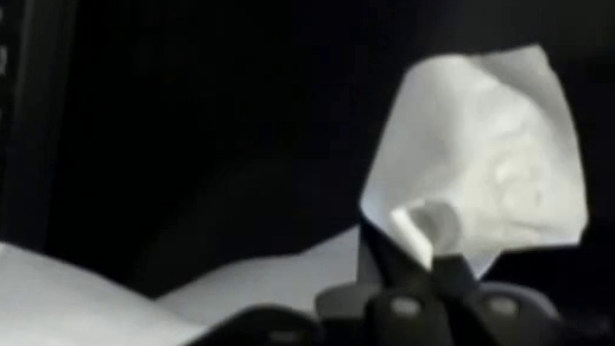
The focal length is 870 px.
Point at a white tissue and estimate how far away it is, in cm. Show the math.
Position in the image: (475, 178)
Edge pixels: (368, 176), (577, 152)
Apparent size = √((577 - 368)² + (176 - 152)²) = 210 px
Physical size ≈ 3.8 cm
Depth = focal length × physical size / apparent size = 870 × 3.8 / 210 = 15.7 cm
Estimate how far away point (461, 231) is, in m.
0.153
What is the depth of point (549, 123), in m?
0.159
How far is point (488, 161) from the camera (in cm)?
15.6
